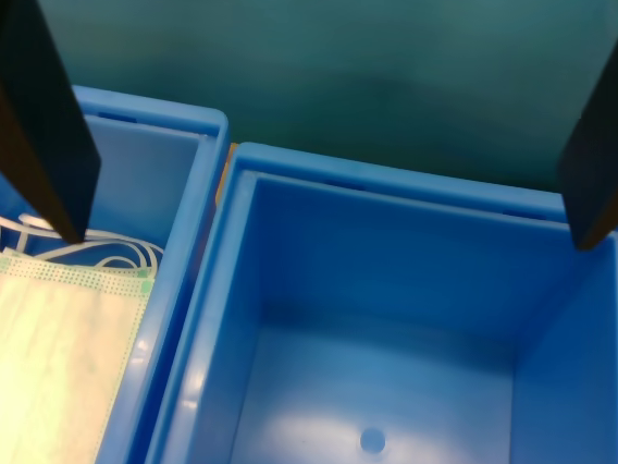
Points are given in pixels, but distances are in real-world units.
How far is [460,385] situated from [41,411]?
0.199 meters

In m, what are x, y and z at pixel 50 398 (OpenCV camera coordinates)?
(-0.118, 0.076, 0.308)

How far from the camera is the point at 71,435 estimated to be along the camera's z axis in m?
0.301

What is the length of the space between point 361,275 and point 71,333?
5.60 inches

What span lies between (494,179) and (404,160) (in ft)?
0.168

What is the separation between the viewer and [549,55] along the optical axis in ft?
0.974

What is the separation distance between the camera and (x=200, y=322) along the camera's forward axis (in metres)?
0.222

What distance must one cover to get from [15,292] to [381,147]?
0.659 feet

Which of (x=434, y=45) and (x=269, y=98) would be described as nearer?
(x=434, y=45)

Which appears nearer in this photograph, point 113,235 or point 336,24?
point 336,24

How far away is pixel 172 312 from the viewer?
0.720 feet

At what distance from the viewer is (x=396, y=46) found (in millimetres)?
302

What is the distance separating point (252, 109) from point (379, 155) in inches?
2.90

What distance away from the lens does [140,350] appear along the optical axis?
21.2 cm

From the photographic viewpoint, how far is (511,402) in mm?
333

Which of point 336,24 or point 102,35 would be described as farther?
point 102,35

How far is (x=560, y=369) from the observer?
0.907 feet

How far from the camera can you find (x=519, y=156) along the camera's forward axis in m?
0.354

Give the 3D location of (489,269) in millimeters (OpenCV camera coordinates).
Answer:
(75, 16, 283)

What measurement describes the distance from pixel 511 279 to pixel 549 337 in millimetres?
33

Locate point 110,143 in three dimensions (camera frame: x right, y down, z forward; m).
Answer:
(-0.082, -0.037, 0.277)
